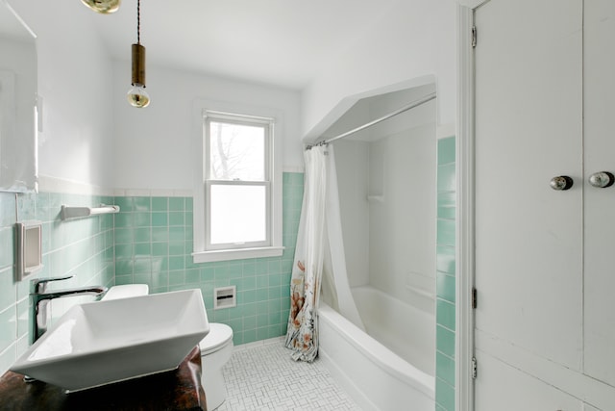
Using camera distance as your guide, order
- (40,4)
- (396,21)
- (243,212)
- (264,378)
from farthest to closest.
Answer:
(243,212) → (264,378) → (396,21) → (40,4)

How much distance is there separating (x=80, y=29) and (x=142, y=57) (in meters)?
0.84

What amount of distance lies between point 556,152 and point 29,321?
1.82 m

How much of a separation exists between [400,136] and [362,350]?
1.89 m

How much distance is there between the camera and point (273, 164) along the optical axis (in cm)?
271

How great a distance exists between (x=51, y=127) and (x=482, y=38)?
182 centimetres

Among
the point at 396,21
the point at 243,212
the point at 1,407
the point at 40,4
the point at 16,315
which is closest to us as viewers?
the point at 1,407

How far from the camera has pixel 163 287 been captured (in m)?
2.34

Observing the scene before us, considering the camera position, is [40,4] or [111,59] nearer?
[40,4]

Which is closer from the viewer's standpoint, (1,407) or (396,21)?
(1,407)

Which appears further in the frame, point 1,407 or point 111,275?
point 111,275

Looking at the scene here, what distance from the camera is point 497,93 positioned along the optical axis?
1.05 m

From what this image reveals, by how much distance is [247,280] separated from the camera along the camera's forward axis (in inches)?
103

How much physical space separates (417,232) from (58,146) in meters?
2.50

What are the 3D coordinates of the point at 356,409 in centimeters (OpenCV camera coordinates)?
(32, 134, 183)

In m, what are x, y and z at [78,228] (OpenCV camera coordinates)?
(-1.20, 0.12, 1.45)

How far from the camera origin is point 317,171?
2.53 metres

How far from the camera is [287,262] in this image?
2.76 meters

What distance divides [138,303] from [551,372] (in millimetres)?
1485

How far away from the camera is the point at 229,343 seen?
1917mm

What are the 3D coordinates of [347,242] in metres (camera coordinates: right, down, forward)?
(0.43, 0.40, 3.02)

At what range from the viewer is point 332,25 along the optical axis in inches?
70.0

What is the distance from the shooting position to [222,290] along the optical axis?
8.27ft
